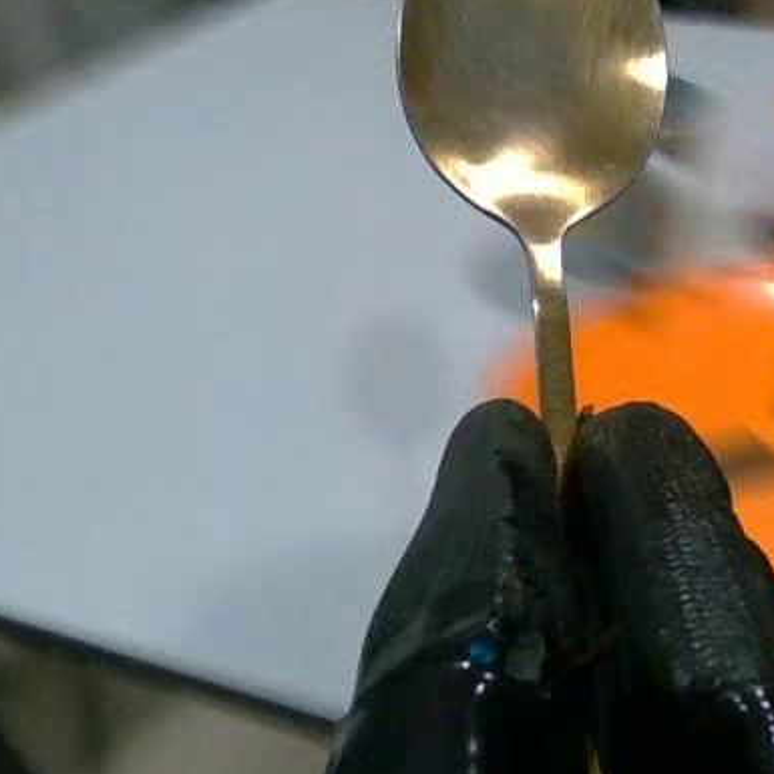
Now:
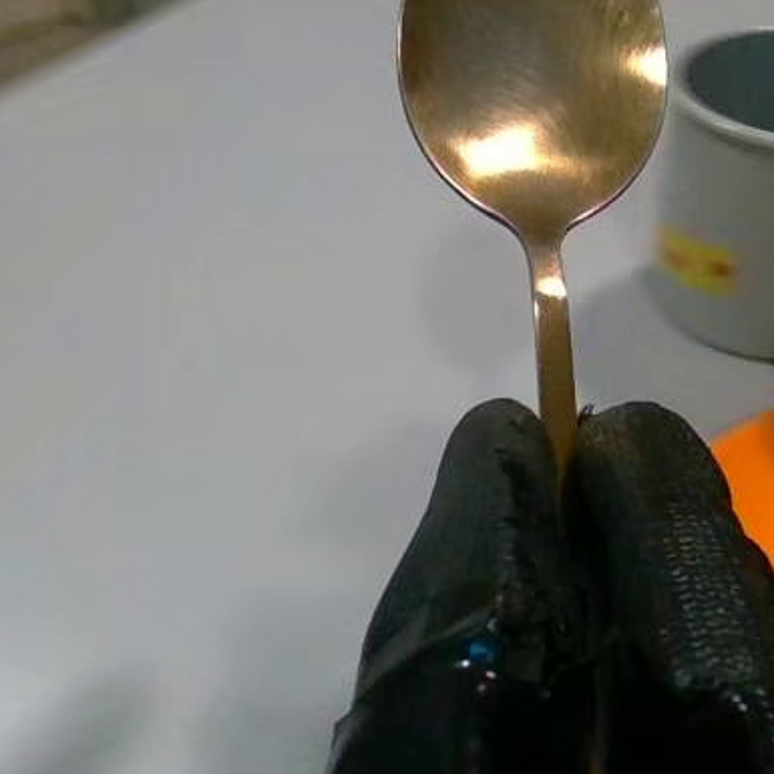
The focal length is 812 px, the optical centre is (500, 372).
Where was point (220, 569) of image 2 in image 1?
[257, 410]
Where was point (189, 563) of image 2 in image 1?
[235, 409]
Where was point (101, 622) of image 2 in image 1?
[177, 444]
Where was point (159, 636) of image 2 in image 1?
[221, 448]
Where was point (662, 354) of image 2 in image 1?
hidden
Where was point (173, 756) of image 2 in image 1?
[245, 506]
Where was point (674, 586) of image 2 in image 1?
on the gripper
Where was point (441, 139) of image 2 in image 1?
moved
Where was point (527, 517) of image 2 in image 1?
on the gripper
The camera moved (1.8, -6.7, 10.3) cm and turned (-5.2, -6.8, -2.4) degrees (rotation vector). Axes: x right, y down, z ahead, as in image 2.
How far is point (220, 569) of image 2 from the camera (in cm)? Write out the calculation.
Match in image 1: (257, 410)
Lens distortion: small
With the camera's turn undone = (257, 410) rotated by (5.2, 6.8, 2.4) degrees = (359, 328)
Shift in y = 328 − 569 = -241 px
Pixels from centre = 328 − 372 = -44 px
Depth = (focal length × move down − pixels from centre × move ahead) ÷ shift = (812 × (-6.7) − (-44) × 10.3) ÷ (-241) = (-5440.4 − (-453.2)) ÷ (-241) = -4987.2 ÷ (-241) = 20.7 cm
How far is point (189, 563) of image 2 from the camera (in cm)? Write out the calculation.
Match in image 1: (235, 409)
Lens distortion: small
With the camera's turn undone = (235, 409) rotated by (5.2, 6.8, 2.4) degrees = (338, 326)
Shift in y = 326 − 563 = -237 px
Pixels from centre = 326 − 372 = -46 px
Depth = (focal length × move down − pixels from centre × move ahead) ÷ shift = (812 × (-6.7) − (-46) × 10.3) ÷ (-237) = (-5440.4 − (-473.8)) ÷ (-237) = -4966.6 ÷ (-237) = 21.0 cm
